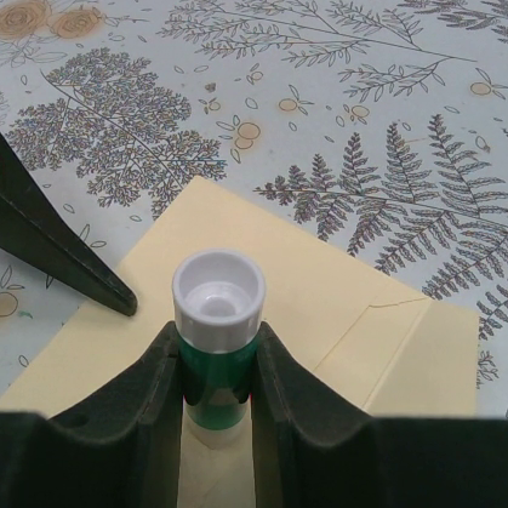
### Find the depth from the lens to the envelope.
Looking through the camera, the envelope is about 16.7cm away.

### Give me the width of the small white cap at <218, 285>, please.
The real-world width of the small white cap at <218, 285> is close to 1.8cm.

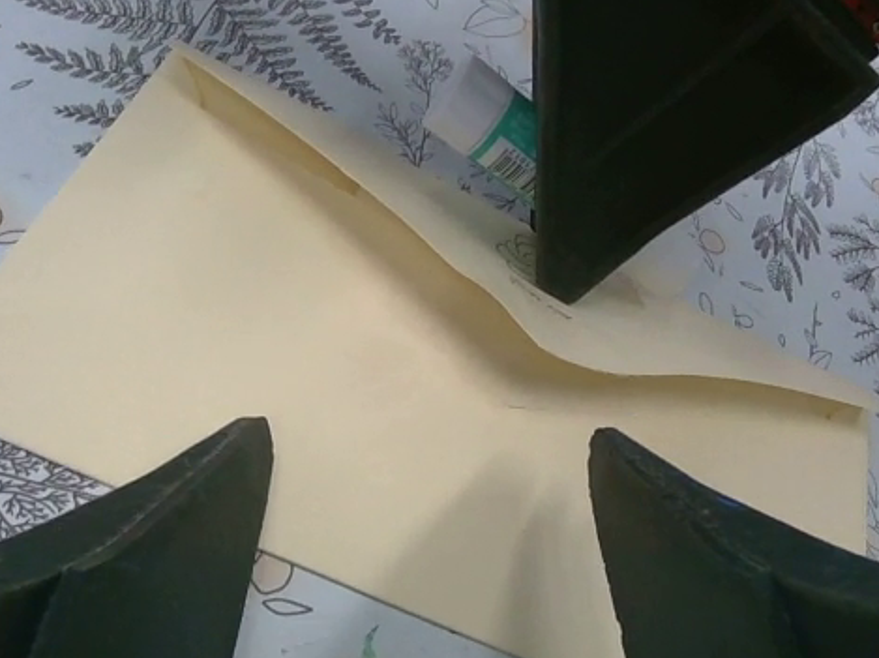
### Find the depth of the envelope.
Looking through the camera, the envelope is about 17.1cm away.

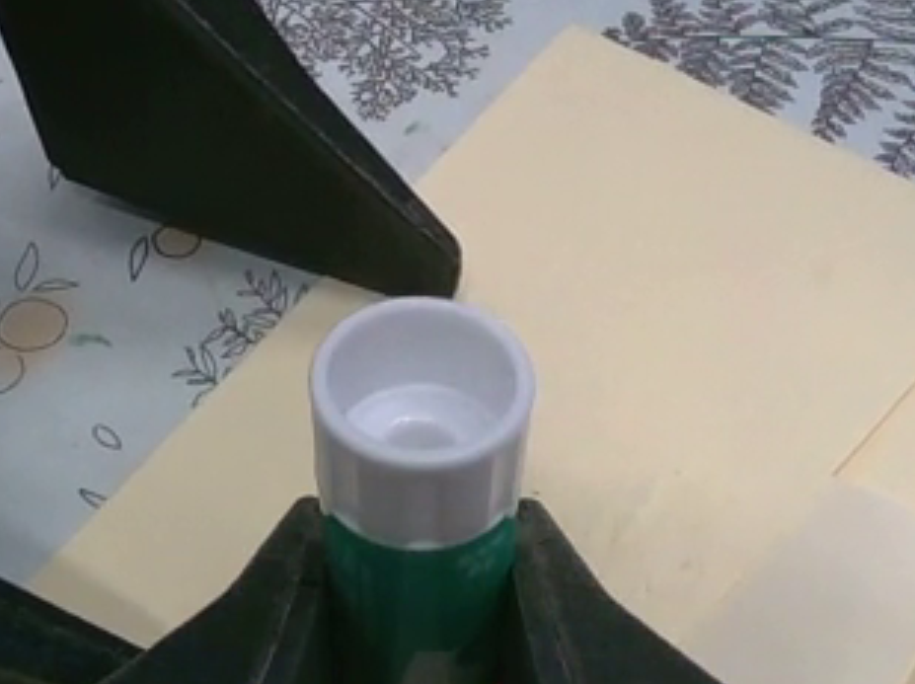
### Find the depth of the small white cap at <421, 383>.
Looking through the camera, the small white cap at <421, 383> is about 10.4cm away.

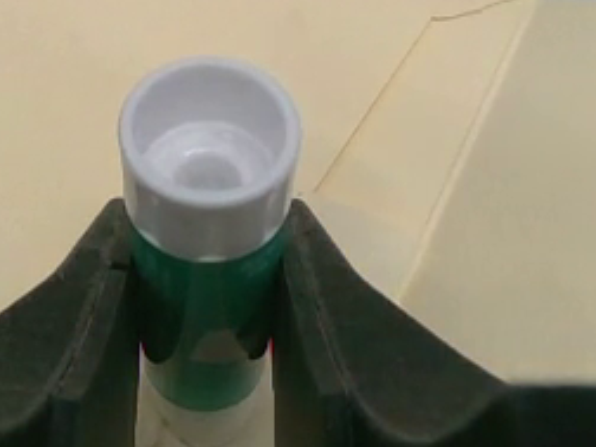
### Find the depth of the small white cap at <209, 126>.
Looking through the camera, the small white cap at <209, 126> is about 10.3cm away.

